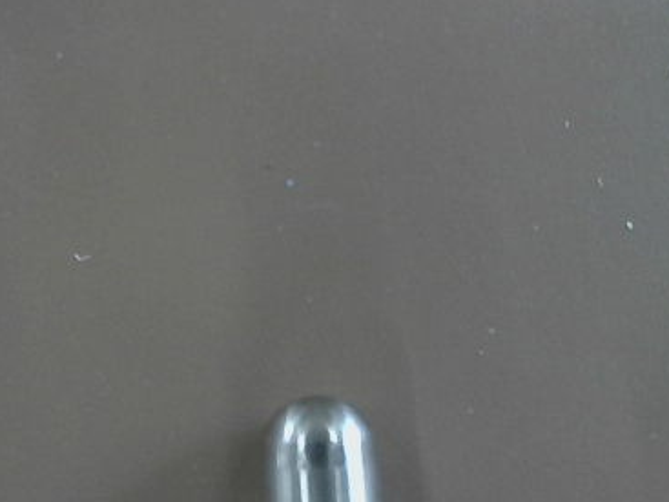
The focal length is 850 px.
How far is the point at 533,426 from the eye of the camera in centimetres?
19.8

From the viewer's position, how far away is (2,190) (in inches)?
7.58

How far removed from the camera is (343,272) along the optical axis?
197mm

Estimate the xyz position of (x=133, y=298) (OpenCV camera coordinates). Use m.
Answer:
(-0.046, 0.011, 0.193)

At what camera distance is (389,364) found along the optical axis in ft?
0.646

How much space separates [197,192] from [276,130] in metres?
0.024

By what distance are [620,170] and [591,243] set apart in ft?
0.061

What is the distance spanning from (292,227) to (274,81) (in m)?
0.035

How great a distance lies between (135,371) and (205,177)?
47mm

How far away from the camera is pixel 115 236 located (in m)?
0.194

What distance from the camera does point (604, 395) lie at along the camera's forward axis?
0.657 ft

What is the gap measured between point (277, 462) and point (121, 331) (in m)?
0.047

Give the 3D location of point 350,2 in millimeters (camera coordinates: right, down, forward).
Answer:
(4, -59, 201)

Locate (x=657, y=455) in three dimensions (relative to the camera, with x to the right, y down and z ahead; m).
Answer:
(0.072, 0.045, 0.200)

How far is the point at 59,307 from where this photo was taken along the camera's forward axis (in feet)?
0.630

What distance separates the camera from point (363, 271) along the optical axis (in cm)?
19.8

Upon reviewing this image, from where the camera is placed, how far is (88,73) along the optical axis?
19.6 centimetres

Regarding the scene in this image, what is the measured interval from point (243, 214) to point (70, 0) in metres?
0.067
